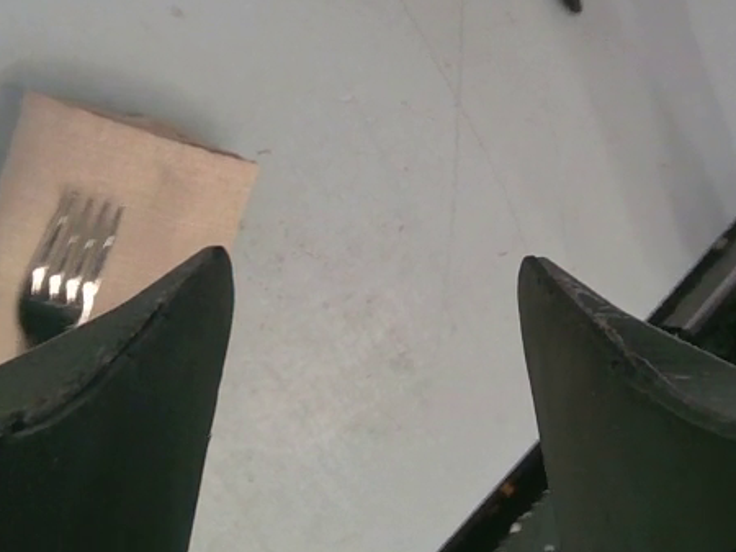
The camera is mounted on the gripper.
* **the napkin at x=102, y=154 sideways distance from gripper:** Left 10.7cm
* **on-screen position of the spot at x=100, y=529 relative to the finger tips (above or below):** Below
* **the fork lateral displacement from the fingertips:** Left 12.6cm
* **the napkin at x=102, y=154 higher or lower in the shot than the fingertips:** Higher
